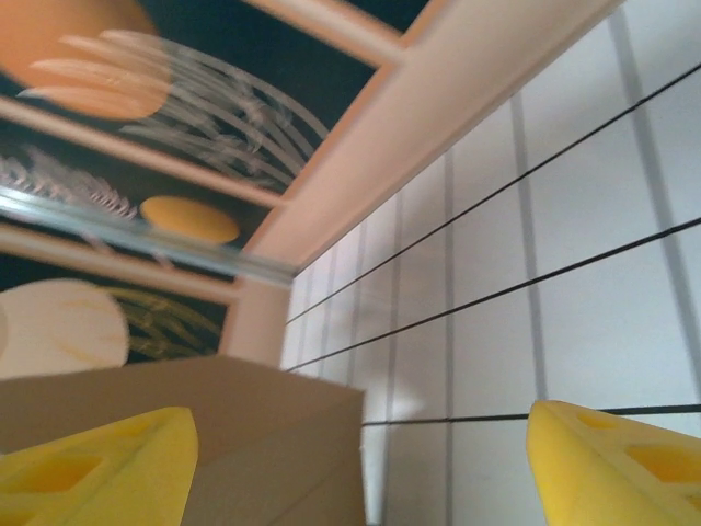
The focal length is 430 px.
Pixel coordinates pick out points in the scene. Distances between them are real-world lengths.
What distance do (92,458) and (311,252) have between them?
2.648ft

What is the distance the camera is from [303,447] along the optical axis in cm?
28.5

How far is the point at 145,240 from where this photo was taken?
2.815 feet

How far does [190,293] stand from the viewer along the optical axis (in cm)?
88.2

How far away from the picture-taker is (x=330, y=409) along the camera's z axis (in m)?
0.319

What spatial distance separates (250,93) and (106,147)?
0.894ft

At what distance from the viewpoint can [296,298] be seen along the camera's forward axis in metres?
0.864

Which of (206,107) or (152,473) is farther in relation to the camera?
(206,107)

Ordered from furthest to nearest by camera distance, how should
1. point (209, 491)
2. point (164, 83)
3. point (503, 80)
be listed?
point (164, 83), point (503, 80), point (209, 491)

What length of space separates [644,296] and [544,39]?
0.263 metres

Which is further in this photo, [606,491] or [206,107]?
[206,107]

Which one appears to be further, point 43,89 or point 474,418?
point 43,89

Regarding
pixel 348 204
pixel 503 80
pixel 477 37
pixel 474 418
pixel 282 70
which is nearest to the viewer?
pixel 474 418

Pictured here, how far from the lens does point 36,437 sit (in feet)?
0.695

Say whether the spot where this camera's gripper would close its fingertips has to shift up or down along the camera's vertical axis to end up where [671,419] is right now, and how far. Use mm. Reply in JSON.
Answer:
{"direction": "down", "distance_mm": 46}

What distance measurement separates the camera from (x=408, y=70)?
0.450m

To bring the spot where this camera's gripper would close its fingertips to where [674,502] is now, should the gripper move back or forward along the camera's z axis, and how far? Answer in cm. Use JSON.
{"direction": "back", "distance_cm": 3.8}

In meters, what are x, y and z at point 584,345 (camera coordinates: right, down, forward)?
(0.155, 0.052, 0.284)

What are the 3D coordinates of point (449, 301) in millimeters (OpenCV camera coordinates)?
(98, 34, 425)

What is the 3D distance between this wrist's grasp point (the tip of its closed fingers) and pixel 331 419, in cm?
24.1

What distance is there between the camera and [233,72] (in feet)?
1.572

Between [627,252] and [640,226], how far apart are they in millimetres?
18

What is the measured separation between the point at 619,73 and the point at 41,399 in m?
0.446

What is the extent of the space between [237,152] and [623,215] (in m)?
0.491

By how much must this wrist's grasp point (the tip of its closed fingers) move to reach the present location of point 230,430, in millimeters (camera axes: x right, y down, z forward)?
(-71, 59, 156)

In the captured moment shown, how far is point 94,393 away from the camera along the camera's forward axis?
0.280m

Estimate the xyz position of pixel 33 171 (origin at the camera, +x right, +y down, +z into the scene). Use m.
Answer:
(-0.528, -0.160, 0.714)
